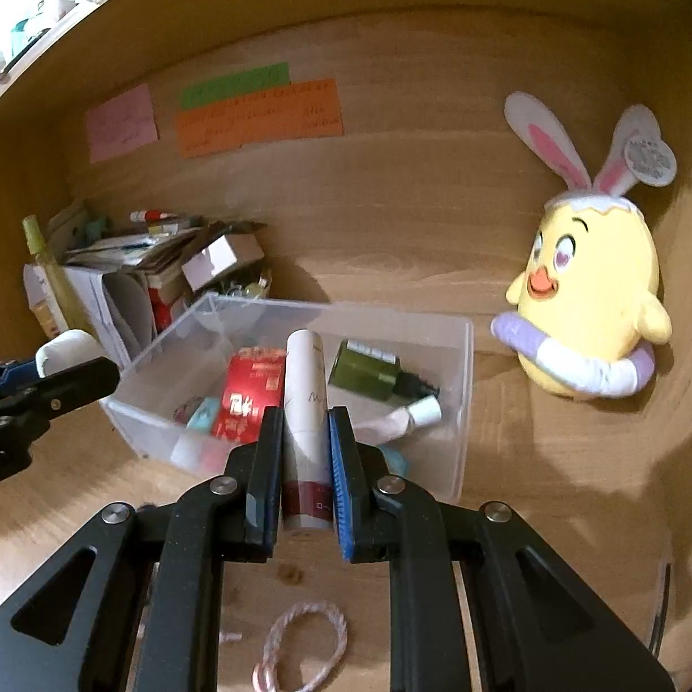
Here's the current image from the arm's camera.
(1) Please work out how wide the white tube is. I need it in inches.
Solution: 0.5 inches, roughly.
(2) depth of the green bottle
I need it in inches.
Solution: I'd say 10.9 inches.
